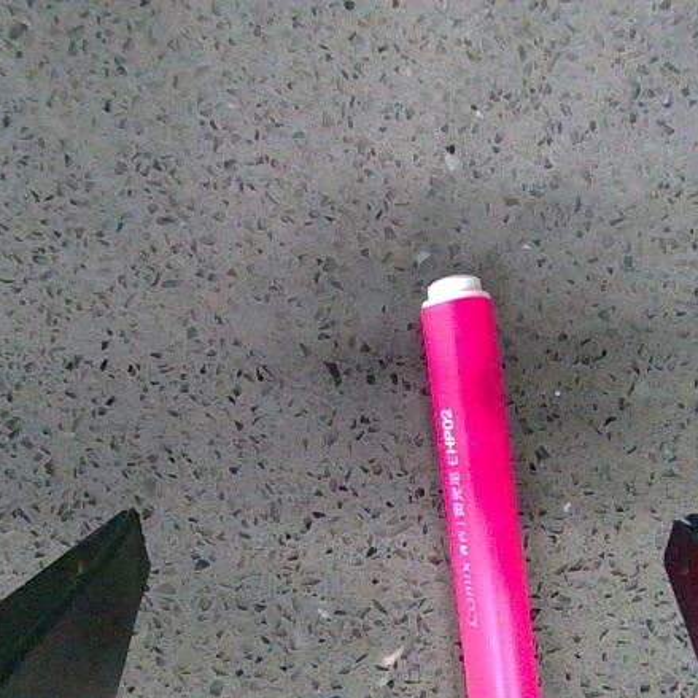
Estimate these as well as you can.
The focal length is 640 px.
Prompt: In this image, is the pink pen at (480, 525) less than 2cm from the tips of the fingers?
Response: Nope.

